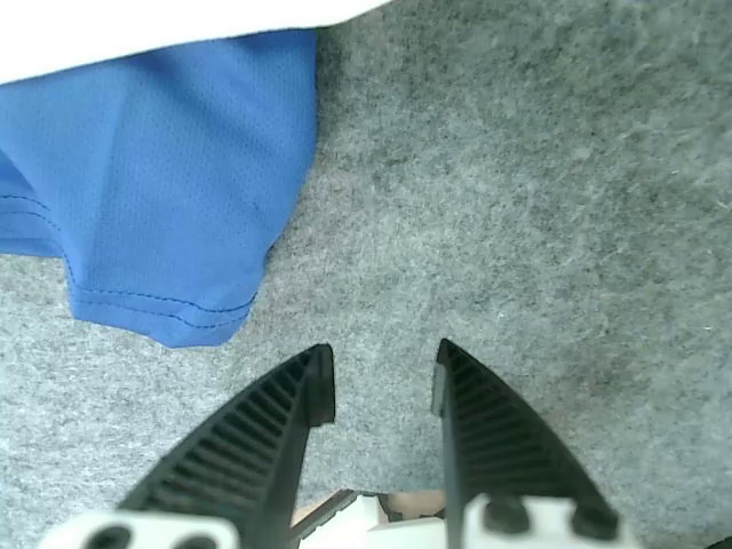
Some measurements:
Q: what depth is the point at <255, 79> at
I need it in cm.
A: 12.4
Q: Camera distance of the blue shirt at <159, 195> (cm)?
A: 12.8
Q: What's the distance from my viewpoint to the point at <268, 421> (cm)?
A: 10.2
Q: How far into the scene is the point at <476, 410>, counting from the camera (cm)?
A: 10.4
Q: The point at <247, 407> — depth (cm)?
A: 10.6
